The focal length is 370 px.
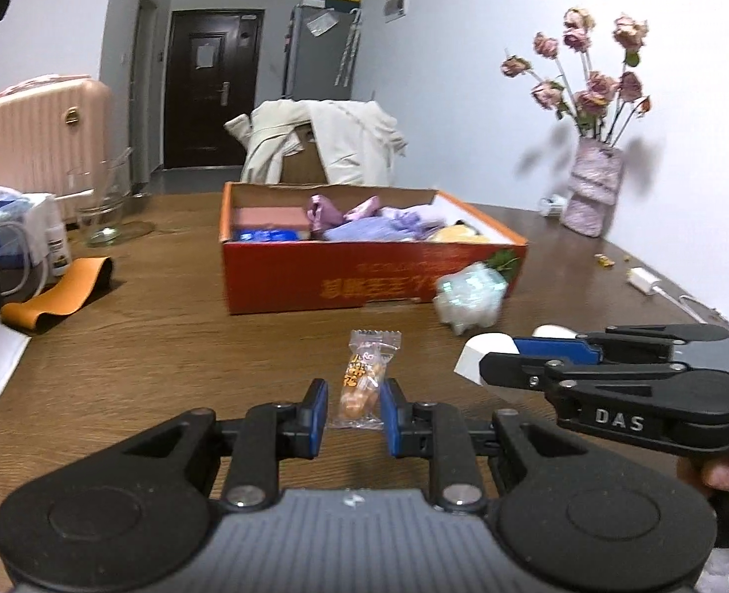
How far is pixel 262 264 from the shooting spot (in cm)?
30.4

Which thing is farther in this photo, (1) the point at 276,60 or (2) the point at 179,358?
(1) the point at 276,60

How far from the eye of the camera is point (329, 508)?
2.24 inches

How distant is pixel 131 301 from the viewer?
0.313 m

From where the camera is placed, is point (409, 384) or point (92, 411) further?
point (409, 384)

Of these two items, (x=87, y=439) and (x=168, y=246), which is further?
(x=168, y=246)

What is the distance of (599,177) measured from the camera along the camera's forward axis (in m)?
0.722

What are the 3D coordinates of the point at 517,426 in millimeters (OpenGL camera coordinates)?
(41, -34, -88)

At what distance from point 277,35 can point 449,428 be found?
4.963 m

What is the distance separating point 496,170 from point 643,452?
1.223m

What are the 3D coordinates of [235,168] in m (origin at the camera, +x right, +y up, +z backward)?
(-1.579, 1.565, -4.161)

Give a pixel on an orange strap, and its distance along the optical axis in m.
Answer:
[58, 296], 0.286 m

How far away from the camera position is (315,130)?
3.736 ft

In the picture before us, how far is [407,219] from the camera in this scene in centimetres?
48.8

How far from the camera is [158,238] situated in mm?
449

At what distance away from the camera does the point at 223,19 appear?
3.346m

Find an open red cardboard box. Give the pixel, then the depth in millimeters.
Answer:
(357, 277), 341 millimeters

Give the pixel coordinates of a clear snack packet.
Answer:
(363, 377)

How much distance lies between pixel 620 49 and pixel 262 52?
171.24 inches

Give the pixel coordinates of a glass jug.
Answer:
[102,203]

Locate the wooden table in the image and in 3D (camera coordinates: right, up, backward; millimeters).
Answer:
(169, 352), at (-155, -44, -264)

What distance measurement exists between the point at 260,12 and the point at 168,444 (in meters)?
5.024
